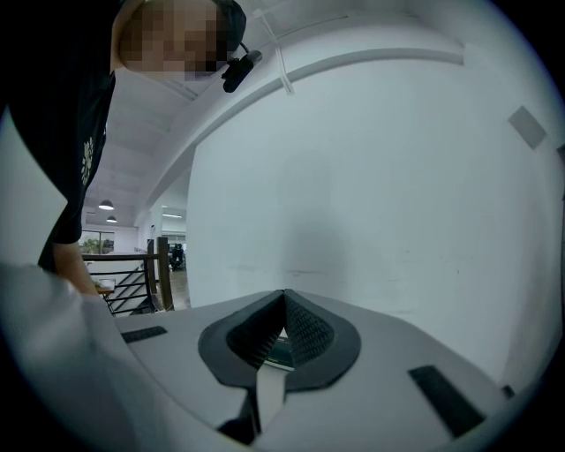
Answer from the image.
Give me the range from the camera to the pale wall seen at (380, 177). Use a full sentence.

The pale wall seen at (380, 177) appears at a camera distance of 382 mm.

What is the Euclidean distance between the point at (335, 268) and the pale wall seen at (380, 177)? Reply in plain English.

Straight-line distance, the point at (335, 268) to the pale wall seen at (380, 177): 353 mm.

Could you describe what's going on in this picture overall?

A wide-angle, fisheye view looks out over a grey surface with a dark, pointed gripper in the middle, facing a big white wall. A person in a dark top leans in at the left, with their face pixelated. Behind them is a bright indoor space with a railing and hanging lamps.

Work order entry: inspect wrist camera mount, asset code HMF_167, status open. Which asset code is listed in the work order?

HMF_167

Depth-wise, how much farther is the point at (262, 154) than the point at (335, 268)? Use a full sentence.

Along the optical axis, the point at (262, 154) is offset behind the point at (335, 268) by 202 mm.

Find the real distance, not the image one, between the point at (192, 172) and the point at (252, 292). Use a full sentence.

As the crow flies, the point at (192, 172) to the point at (252, 292) is 1137 mm.

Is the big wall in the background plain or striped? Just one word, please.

Plain

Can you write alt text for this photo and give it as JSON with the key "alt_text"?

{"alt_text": "Fisheye view of a dark gripper above a grey surface, with a person in a dark top leaning in at the left and a white wall behind."}

